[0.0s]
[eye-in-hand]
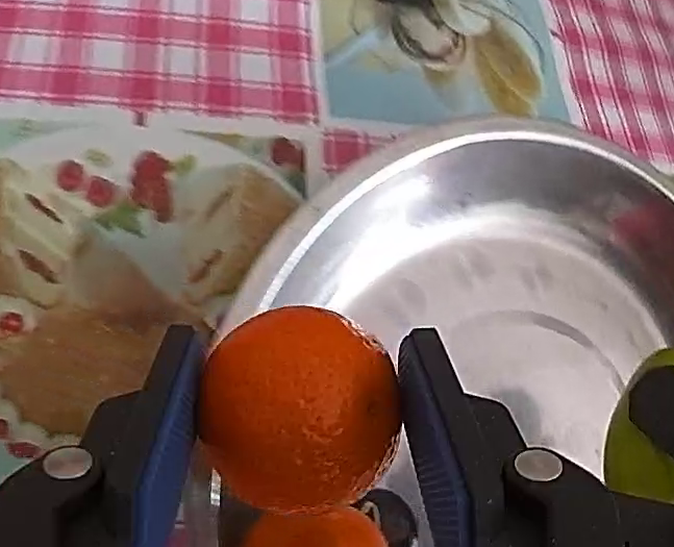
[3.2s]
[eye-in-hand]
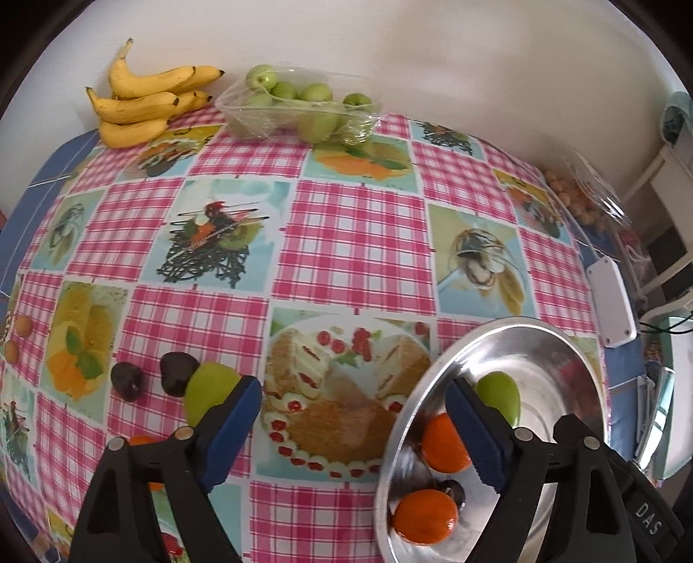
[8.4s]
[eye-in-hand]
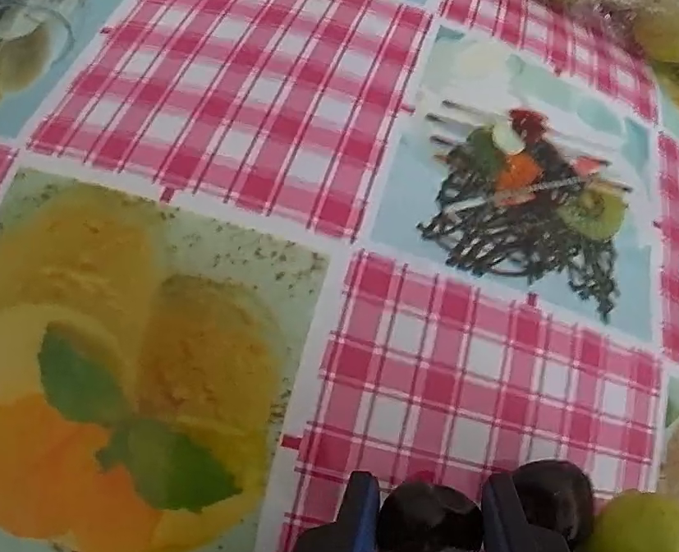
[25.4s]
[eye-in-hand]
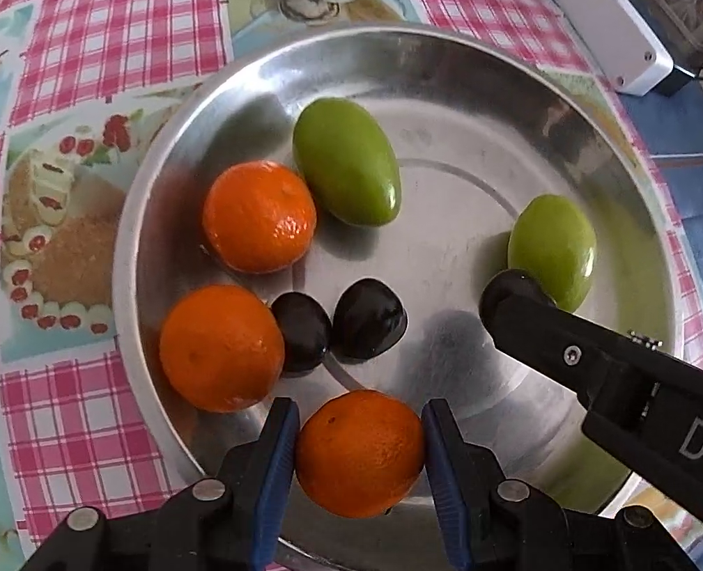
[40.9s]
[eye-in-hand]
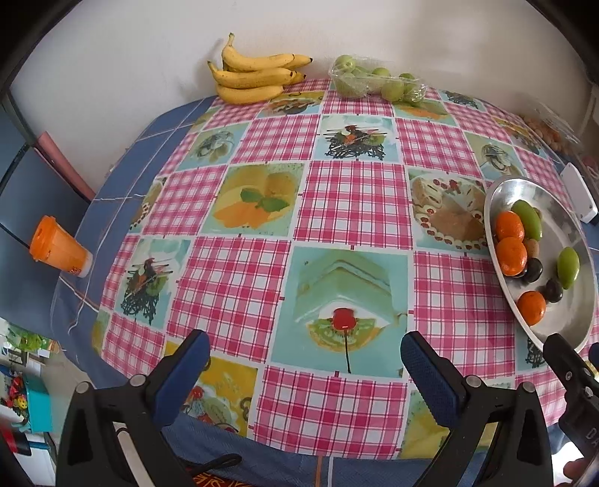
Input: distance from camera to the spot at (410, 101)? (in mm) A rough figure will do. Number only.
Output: 318
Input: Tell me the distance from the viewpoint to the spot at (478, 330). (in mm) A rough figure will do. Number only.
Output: 165
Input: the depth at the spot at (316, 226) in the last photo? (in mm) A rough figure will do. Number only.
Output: 242
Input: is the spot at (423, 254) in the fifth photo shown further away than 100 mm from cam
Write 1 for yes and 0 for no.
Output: 1
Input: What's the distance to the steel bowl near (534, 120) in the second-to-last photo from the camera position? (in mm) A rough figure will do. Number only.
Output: 195
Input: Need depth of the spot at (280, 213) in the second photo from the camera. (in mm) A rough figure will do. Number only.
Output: 215
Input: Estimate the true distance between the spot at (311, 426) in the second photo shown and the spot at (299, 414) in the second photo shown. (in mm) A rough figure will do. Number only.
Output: 11
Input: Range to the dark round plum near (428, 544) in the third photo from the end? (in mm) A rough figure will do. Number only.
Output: 106
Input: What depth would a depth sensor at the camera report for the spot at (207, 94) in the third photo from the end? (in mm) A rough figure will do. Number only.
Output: 171
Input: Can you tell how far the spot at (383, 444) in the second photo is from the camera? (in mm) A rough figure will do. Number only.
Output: 157
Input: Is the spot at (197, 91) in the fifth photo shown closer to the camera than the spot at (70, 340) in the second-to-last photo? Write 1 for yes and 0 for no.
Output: 0
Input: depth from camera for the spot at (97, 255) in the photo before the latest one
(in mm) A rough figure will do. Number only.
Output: 153
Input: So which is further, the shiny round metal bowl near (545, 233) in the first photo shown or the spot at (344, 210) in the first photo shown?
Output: shiny round metal bowl near (545, 233) in the first photo shown
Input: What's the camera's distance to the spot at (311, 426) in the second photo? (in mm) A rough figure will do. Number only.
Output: 156
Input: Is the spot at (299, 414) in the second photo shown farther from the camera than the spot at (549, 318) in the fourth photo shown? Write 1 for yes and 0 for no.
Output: 1
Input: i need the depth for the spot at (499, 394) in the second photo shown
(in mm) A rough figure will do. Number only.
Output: 149
